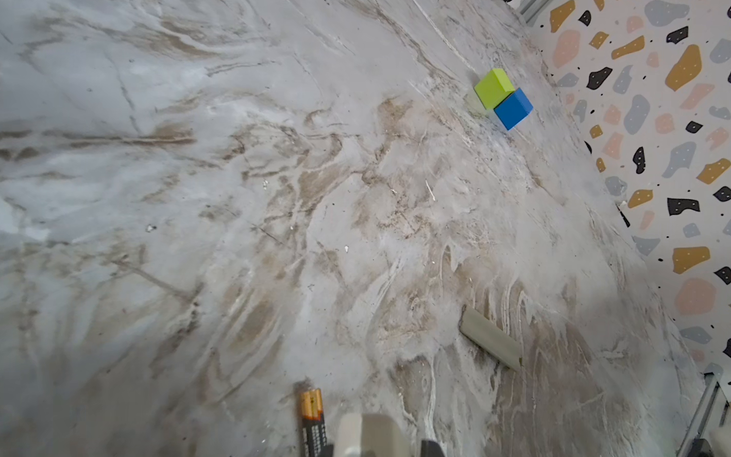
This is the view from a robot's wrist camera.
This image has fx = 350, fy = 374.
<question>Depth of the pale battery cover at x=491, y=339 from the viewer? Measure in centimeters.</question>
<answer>25.1cm.</answer>
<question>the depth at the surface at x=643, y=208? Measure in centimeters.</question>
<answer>62.1cm.</answer>
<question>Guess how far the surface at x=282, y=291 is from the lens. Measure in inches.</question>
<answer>7.1in.</answer>
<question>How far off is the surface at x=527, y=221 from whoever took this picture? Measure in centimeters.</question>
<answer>37.5cm.</answer>
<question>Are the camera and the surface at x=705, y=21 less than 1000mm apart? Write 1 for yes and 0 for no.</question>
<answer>1</answer>
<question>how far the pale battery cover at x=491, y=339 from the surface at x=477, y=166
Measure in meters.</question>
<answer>0.177m.</answer>
